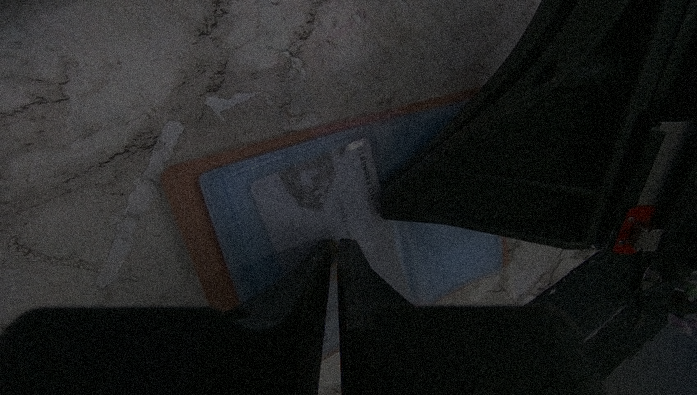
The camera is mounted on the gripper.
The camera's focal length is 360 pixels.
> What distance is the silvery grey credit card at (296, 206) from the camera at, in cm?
Approximately 14.6 cm.
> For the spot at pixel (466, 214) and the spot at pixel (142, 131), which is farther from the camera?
The spot at pixel (466, 214).
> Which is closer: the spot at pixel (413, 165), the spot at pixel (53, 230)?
The spot at pixel (53, 230).
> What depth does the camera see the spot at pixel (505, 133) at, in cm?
Approximately 12.5 cm.
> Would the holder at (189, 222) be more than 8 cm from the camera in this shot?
Yes.
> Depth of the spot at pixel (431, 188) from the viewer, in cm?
Approximately 14.3 cm.
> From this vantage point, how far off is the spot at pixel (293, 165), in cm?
Approximately 14.3 cm.
